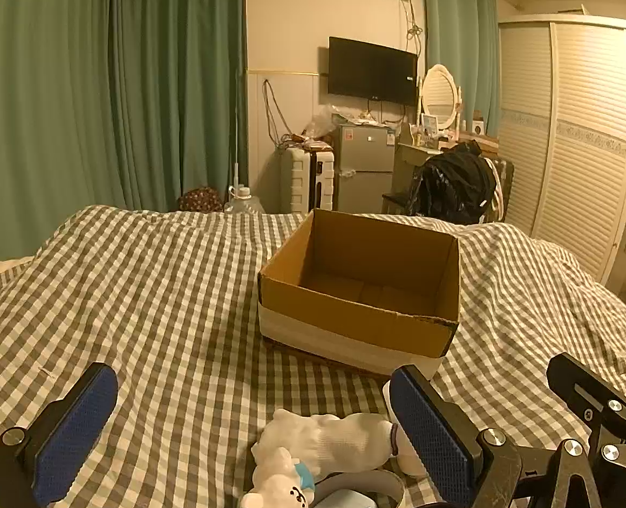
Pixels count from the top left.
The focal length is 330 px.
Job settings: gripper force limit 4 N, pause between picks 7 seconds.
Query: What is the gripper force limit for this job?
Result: 4 N
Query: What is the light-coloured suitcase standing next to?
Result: A small grey fridge
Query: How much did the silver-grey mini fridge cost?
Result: The photo can't show that.
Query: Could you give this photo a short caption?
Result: Robot gripper working over a checkered bed
Query: depth of the cardboard box at (360, 289)
Answer in a sentence.
Result: The range from the camera to the cardboard box at (360, 289) is 0.50 metres.
Query: How far is the spot at pixel (493, 97) located from the cardboard box at (360, 289)? Answer in a sentence.
Result: The distance separating the spot at pixel (493, 97) and the cardboard box at (360, 289) is roughly 2.96 metres.
